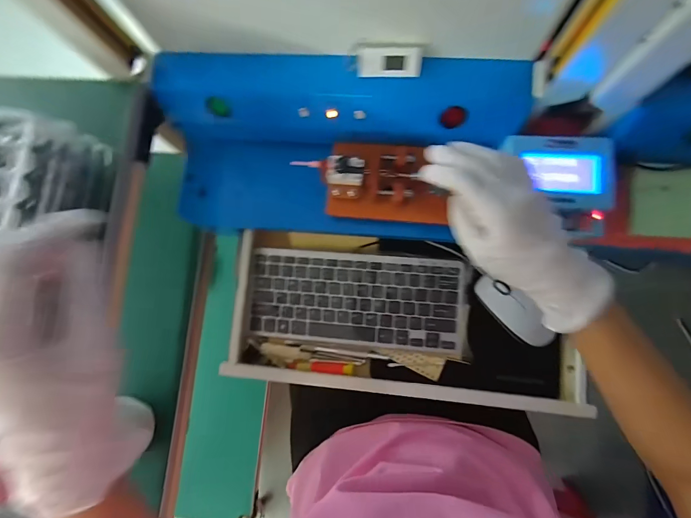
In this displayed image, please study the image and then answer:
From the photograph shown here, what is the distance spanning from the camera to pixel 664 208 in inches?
13.91

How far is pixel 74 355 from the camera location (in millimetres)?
173

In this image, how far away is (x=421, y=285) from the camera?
0.437 metres

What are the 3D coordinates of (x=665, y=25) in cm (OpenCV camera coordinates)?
(21.6, -15.8, 22.8)

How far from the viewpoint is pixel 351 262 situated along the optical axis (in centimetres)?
44.8

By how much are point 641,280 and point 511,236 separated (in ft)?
3.097

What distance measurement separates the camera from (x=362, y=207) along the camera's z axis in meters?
0.388

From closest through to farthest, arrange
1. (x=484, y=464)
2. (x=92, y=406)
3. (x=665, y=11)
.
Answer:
(x=92, y=406) → (x=665, y=11) → (x=484, y=464)

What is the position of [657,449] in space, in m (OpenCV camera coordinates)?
(0.252, 0.154, 0.272)

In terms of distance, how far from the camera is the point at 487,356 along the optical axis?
0.438 meters

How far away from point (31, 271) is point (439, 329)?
39.3 centimetres

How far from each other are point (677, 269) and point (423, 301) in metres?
0.825

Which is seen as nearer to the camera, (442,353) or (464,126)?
(464,126)

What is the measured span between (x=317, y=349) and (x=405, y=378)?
0.122 meters

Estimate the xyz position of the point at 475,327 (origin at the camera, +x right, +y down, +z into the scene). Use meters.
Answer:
(0.169, 0.089, 0.438)

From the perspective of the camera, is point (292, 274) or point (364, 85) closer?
point (364, 85)

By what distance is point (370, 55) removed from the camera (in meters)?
0.321

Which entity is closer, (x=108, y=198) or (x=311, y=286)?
(x=108, y=198)

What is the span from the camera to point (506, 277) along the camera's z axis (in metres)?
0.277

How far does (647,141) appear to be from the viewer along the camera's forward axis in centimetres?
32.4

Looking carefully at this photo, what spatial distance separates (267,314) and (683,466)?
1.394ft

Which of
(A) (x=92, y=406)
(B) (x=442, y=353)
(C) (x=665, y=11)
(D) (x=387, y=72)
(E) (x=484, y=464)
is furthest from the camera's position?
(B) (x=442, y=353)

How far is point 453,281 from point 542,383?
16.7cm
